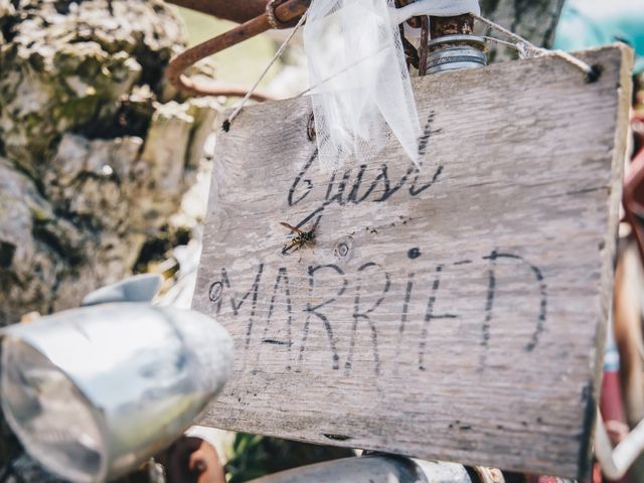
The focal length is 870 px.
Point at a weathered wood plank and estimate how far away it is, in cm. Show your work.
Location: (427, 271)
Edge pixels: (206, 416), (620, 174)
Span in pixels = √((620 - 206)² + (416 - 174)²) = 480 px
Real span ≈ 27.0 cm
Distance = focal length × real span / span in pixels = 870 × 27.0 / 480 = 48.9 cm
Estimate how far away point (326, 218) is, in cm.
54.4
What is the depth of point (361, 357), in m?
0.50
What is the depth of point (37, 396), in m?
0.43
